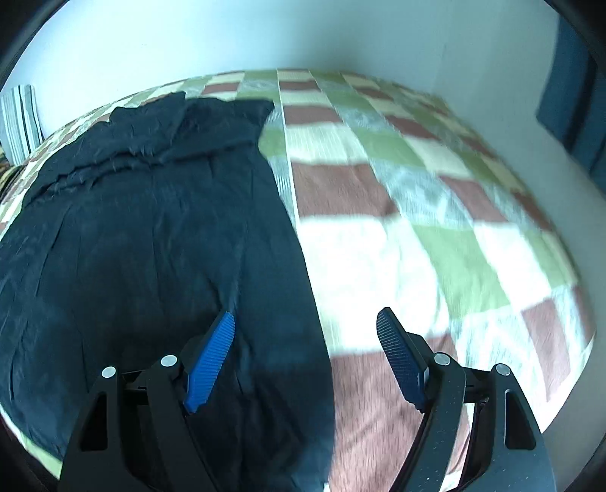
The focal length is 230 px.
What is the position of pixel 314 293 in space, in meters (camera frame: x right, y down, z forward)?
(0.006, 0.028, 0.162)

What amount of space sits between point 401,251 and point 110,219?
269 mm

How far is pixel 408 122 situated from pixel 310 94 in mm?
219

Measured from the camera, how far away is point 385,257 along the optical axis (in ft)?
0.600

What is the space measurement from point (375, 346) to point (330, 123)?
0.336m

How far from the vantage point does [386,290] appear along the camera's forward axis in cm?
16.5

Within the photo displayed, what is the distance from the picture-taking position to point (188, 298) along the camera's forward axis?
0.133 meters

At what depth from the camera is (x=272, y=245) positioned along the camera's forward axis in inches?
6.51

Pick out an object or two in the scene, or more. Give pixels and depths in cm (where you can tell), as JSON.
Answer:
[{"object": "jacket", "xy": [151, 235], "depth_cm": 15.5}, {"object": "pale wall", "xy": [264, 34]}, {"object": "checked bedspread", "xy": [416, 226], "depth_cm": 20.8}]

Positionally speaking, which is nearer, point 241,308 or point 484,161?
point 241,308

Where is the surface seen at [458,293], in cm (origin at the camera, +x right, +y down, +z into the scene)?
(13.0, 3.4, 16.6)

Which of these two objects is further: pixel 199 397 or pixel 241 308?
pixel 241 308

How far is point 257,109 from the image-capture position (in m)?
0.287

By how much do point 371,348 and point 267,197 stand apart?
14.4 cm

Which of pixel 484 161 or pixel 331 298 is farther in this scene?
pixel 484 161

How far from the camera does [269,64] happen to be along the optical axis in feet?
1.892

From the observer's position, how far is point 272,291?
5.72 inches

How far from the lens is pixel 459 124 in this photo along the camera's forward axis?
0.481 meters
